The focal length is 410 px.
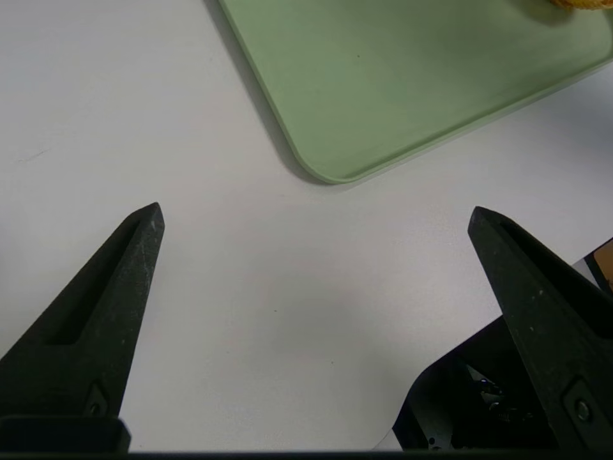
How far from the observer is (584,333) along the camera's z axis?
0.081m

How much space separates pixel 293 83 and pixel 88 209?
0.536ft

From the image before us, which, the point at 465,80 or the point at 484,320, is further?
the point at 465,80

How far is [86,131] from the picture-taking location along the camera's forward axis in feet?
0.806

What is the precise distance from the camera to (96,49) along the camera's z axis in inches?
10.08

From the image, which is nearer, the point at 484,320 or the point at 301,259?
the point at 301,259

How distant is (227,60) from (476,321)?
0.264m

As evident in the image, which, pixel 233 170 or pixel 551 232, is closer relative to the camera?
pixel 233 170

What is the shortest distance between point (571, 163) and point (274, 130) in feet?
0.896

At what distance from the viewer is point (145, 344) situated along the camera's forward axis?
0.777ft

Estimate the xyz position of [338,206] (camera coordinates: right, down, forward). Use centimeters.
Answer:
(2.2, -1.6, 29.4)

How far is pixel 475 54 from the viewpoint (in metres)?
0.359

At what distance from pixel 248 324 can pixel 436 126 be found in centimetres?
21.3

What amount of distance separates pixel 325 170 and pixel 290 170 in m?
0.025

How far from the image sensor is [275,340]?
0.263 meters

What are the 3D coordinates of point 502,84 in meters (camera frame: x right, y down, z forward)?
(0.168, -0.125, 0.364)

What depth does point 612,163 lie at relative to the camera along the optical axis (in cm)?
39.5

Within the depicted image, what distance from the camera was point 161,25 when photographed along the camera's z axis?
0.273m

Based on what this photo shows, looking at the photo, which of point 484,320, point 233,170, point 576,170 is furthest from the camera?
point 576,170

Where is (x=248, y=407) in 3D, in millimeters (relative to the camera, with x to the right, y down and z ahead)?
(-36, 110, 250)

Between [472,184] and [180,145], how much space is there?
8.98 inches

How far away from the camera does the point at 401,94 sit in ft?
1.073

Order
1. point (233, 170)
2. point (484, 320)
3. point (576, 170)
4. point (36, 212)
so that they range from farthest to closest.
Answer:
point (576, 170)
point (484, 320)
point (233, 170)
point (36, 212)
